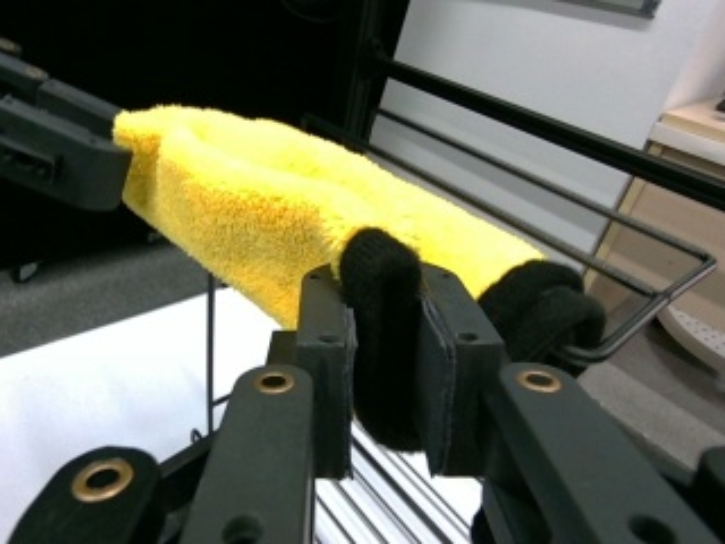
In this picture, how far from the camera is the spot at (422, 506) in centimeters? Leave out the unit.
37.6
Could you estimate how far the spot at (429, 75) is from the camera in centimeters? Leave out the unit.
122.9
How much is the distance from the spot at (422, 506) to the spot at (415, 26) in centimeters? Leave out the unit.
148.0
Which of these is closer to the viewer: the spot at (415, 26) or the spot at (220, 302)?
spot at (220, 302)
